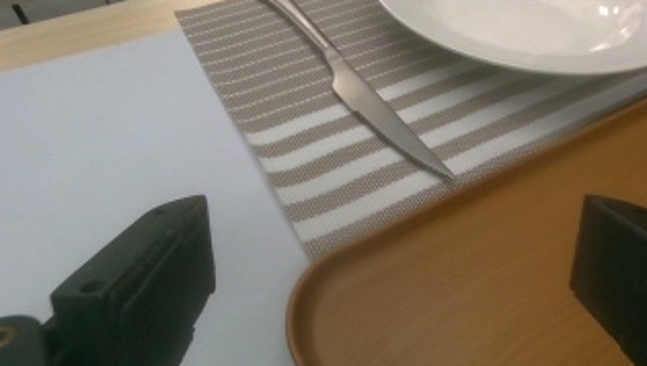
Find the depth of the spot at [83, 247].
211 mm or so.

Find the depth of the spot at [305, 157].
240 mm or so.

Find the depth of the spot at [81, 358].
64 mm or so.

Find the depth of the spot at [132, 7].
386 mm or so.

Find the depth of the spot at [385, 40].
308 mm or so.

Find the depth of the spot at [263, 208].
220 mm or so.

